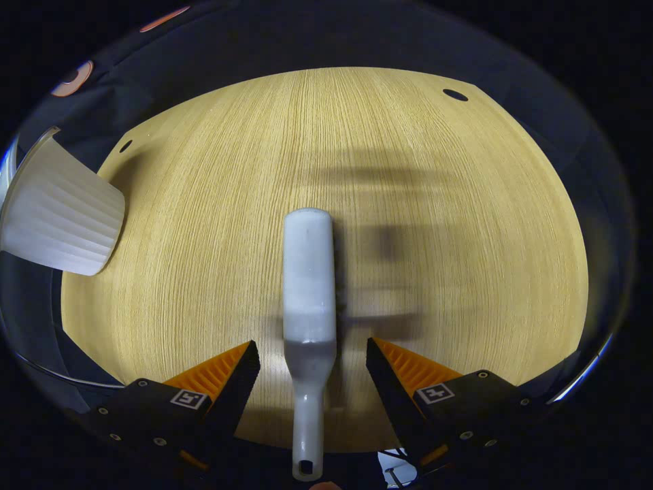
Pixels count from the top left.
Relative to the camera, point (392,271) sits at a depth of 16.4 cm.
The image puts point (382,128) at a depth of 21.9 cm.
From where the picture was taken, point (298,345) is about 12.0 cm away.
Point (277,166) has a depth from the camera of 20.9 cm.
Out of point (247,192) and point (390,107), closest to the camera is point (247,192).
The estimated distance from point (298,345) to point (390,107) is 32.7 cm.
